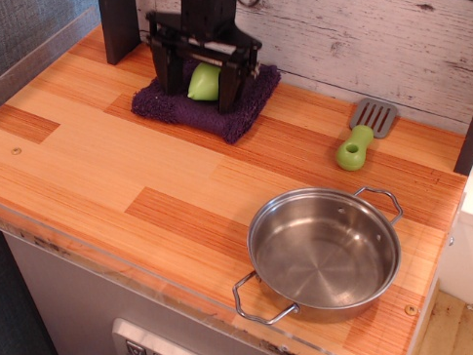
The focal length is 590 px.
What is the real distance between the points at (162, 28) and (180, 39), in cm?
1.8
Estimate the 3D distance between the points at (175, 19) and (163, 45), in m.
0.023
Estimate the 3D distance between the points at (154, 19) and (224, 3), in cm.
6.1
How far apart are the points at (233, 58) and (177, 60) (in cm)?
6.4
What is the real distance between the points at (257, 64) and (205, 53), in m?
0.045
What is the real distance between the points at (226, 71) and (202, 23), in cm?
4.2
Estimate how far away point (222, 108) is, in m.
0.500
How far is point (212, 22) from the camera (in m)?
0.458
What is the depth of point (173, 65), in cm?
51.0
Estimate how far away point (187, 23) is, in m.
0.467
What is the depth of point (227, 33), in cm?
47.4
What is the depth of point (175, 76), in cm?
52.1
